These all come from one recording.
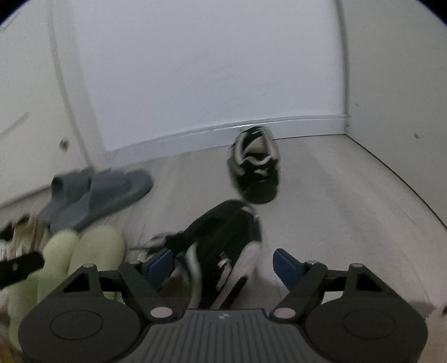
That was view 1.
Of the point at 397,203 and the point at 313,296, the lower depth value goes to the point at 313,296.
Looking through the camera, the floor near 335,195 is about 34.2 centimeters away.
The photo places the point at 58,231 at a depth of 31.7 centimeters.
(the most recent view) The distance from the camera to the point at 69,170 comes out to 54.8 centimeters.
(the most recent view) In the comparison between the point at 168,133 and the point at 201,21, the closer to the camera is the point at 201,21.
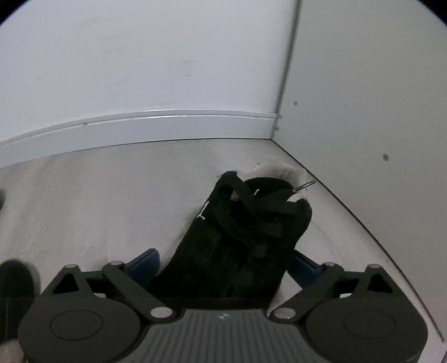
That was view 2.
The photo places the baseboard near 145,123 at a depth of 39.0 centimeters.
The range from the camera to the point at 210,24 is 30.9 centimeters.
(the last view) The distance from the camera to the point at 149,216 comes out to 26.0 centimeters.
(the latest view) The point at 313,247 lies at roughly 26.3 centimeters from the camera.
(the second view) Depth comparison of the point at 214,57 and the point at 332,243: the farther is the point at 214,57.
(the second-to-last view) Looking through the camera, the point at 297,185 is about 37.9 centimeters away.
